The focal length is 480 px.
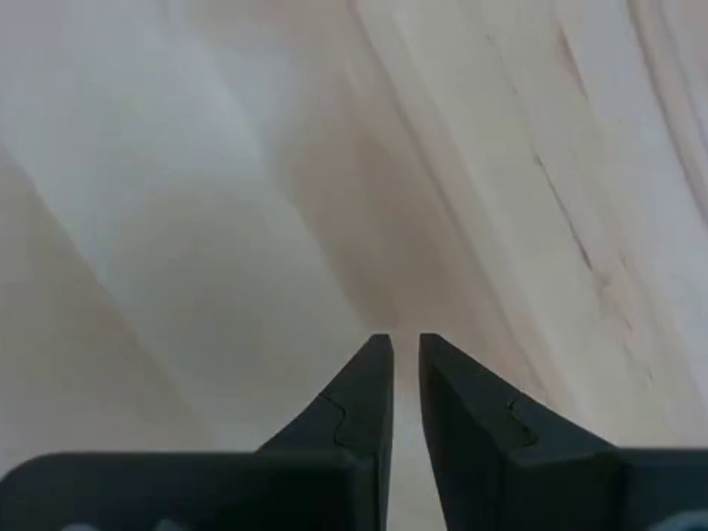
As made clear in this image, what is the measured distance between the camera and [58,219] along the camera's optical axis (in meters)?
0.095

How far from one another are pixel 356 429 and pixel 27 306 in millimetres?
74

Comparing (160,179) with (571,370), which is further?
(571,370)

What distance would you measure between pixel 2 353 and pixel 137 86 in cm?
6.0

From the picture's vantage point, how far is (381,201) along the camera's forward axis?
0.116 metres

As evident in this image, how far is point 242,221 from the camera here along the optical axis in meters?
0.106

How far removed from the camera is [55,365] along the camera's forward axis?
0.319 ft

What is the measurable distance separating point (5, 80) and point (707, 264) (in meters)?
0.192

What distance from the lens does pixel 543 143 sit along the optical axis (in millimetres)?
129

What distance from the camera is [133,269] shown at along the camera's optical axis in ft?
0.329

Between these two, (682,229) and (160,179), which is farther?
(682,229)

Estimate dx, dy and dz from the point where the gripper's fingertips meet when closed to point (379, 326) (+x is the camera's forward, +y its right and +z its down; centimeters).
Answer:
(0.9, -0.5, -0.4)

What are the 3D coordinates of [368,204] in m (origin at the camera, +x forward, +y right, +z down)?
(0.115, 0.003, -0.015)

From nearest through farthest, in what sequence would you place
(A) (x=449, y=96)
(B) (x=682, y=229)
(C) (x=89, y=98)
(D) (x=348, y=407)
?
(D) (x=348, y=407), (C) (x=89, y=98), (A) (x=449, y=96), (B) (x=682, y=229)

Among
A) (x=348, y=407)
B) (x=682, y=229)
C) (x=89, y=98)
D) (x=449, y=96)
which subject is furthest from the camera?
(x=682, y=229)

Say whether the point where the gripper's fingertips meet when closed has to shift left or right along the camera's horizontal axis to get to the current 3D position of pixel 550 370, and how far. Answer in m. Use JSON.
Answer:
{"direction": "right", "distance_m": 0.045}

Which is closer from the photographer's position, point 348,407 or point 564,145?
point 348,407

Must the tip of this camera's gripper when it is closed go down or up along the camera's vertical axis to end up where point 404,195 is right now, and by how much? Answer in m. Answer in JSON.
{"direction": "up", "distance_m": 0.036}

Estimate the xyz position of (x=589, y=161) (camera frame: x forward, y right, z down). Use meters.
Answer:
(0.134, 0.066, -0.029)

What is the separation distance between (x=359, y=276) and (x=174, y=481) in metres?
0.083

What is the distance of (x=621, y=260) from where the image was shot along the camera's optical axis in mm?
140

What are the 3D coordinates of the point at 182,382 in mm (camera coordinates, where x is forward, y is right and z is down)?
(105, -38, 26)

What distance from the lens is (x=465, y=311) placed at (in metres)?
0.125

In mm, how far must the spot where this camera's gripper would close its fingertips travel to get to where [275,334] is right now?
30

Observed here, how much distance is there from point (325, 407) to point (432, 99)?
8.2cm

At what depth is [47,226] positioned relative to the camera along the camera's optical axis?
3.74 inches
